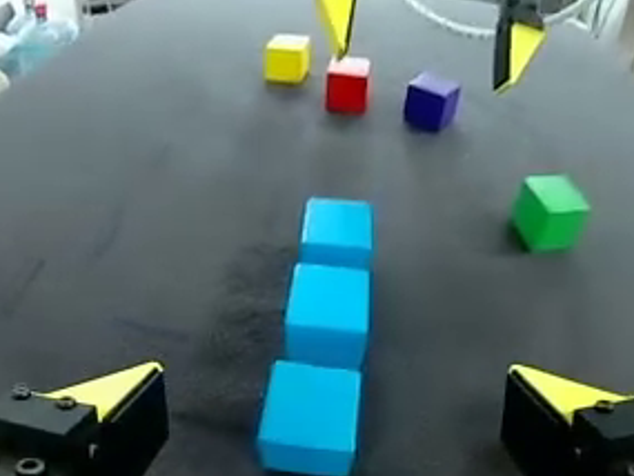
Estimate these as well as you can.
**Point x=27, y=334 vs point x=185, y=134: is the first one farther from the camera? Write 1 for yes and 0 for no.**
0

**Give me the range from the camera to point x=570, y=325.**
roughly 20.4 centimeters

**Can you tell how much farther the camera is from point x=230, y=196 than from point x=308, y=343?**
roughly 9.1 centimeters

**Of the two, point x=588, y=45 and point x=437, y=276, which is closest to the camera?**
point x=437, y=276

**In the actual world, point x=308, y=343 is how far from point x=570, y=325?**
roughly 13.1 centimeters

